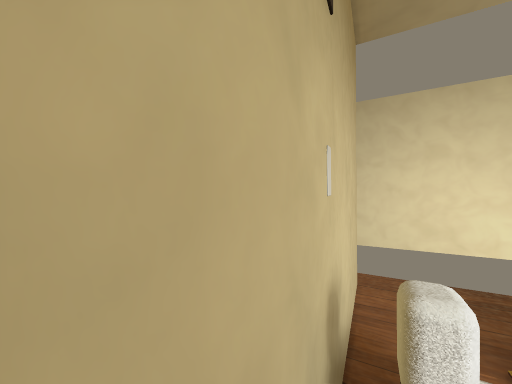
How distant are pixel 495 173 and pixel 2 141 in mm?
5453

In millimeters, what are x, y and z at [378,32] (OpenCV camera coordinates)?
(1404, -1829, 2541)

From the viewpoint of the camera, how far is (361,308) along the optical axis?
2.250 metres

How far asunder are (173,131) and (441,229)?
5.196 m

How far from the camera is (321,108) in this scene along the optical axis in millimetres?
860

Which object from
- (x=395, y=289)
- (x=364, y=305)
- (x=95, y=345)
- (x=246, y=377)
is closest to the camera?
(x=95, y=345)

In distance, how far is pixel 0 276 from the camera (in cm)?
11.6

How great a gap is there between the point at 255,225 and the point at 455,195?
16.455 feet

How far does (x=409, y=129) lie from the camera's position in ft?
13.832

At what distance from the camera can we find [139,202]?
0.609ft

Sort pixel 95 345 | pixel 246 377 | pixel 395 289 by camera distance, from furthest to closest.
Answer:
pixel 395 289
pixel 246 377
pixel 95 345

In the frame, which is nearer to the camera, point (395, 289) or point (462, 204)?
point (395, 289)

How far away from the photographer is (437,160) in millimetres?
4032

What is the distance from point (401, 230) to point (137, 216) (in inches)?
201.41

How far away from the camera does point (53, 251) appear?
0.444 ft

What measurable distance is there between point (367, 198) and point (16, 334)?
507.5 cm

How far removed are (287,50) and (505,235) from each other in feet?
17.095

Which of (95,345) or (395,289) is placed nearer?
(95,345)

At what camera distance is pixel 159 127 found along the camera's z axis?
20.3 centimetres

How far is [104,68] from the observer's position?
0.162 m

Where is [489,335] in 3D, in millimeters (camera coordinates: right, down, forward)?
(1917, 1178, 1820)

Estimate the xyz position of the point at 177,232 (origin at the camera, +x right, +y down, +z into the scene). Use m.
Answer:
(-0.079, 0.041, 0.222)
